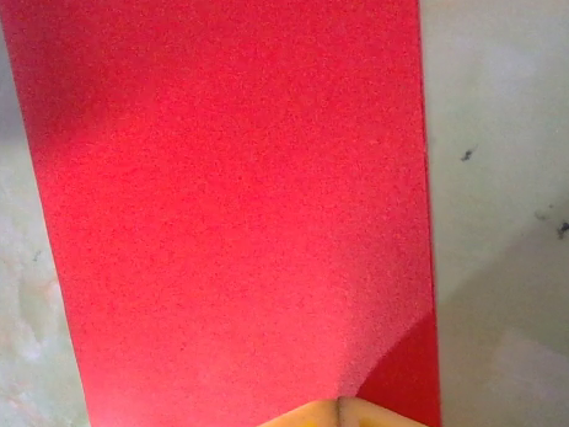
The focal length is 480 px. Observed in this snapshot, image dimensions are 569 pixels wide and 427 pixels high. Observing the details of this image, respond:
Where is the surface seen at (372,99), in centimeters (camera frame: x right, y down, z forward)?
(1.4, -1.8, 7.5)

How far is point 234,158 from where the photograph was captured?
0.094m

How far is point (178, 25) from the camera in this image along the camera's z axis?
0.095m

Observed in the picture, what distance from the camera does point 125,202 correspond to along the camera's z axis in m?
0.115

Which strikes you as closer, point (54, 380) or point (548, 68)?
point (548, 68)

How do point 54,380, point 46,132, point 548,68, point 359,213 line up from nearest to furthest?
point 548,68 → point 359,213 → point 46,132 → point 54,380

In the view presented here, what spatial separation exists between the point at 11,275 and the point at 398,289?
0.129 m

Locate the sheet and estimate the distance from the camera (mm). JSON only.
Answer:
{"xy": [229, 185], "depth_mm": 96}

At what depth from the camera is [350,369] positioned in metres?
0.088

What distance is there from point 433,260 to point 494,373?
0.068ft

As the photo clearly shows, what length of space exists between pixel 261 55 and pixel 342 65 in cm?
1.6

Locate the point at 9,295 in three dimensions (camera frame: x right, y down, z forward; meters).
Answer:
(-0.087, 0.026, 0.159)

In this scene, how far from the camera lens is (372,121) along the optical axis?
0.248 ft

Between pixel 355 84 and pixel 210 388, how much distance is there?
7.7cm

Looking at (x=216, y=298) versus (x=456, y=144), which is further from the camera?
(x=216, y=298)

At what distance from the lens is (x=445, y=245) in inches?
2.87

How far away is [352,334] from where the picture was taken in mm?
86

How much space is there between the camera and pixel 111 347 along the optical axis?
0.133m
